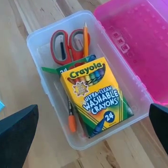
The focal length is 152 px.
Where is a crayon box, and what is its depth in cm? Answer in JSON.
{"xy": [92, 95], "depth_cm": 20.7}
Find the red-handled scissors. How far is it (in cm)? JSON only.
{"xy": [67, 44], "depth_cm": 27.9}
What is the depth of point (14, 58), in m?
0.305
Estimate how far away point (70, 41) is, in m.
0.276
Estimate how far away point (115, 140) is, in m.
0.235
